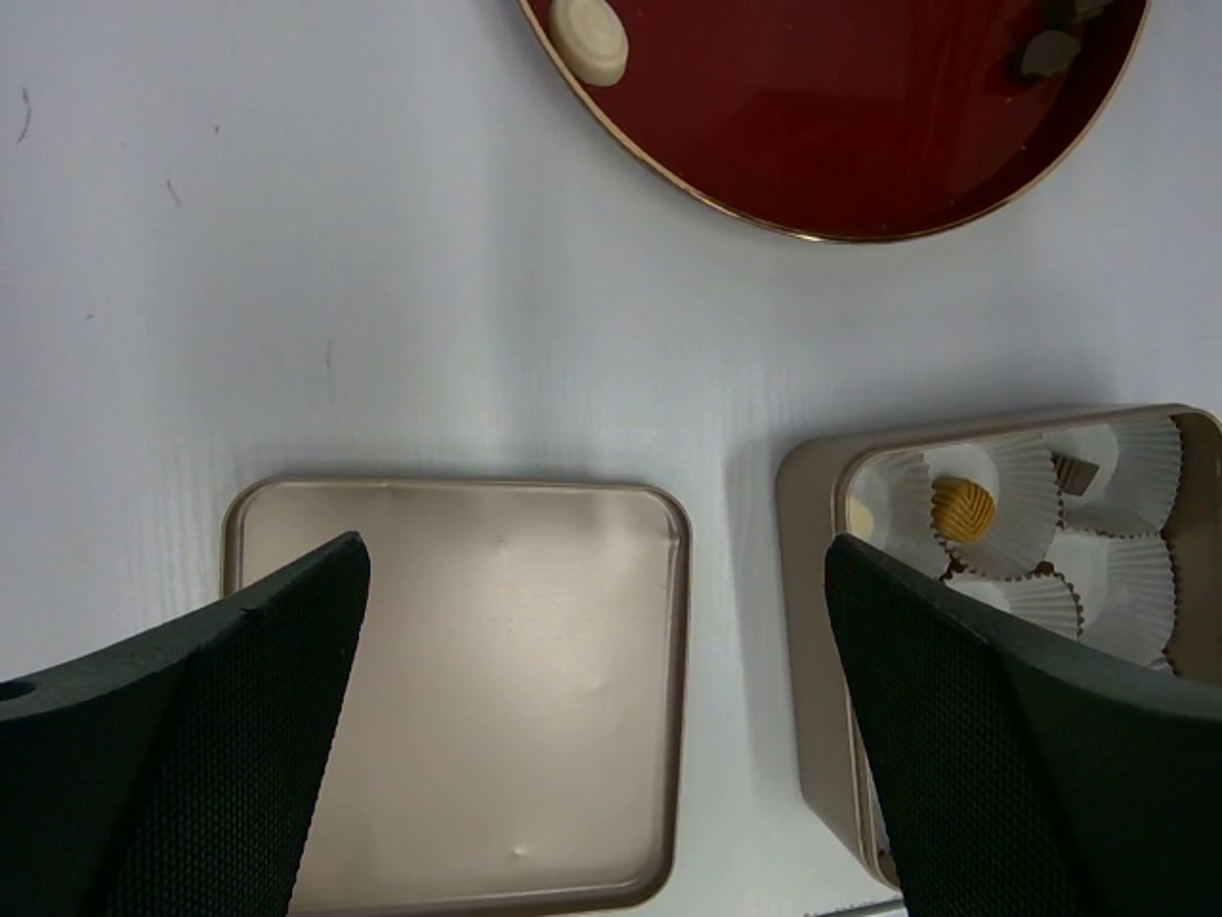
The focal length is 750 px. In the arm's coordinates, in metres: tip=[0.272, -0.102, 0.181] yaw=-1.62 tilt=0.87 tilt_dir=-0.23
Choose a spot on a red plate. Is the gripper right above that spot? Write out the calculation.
Red plate: at (821, 119)
Going straight down, the gripper lands at: (519, 496)
Error right in the picture ≈ 0.131 m
Error up in the picture ≈ 0.163 m
Picture right, in the arm's axes = (cos(yaw), sin(yaw)) = (cos(-1.62), sin(-1.62)) = (-0.049, -0.999)
Picture up, in the arm's axes = (-sin(yaw), cos(yaw)) = (0.999, -0.049)
Move = error right × picture right + error up × picture up = 0.131 × (-0.049, -0.999) + 0.163 × (0.999, -0.049) = (0.156, -0.139) m
New position = tip + move = (0.272, -0.102) + (0.156, -0.139) = (0.428, -0.241) m
Length of the move = √(0.156² + (-0.139)²) = 0.209 m
Lined up (within 0.02 m)? 0.209 ≥ 0.02, so no
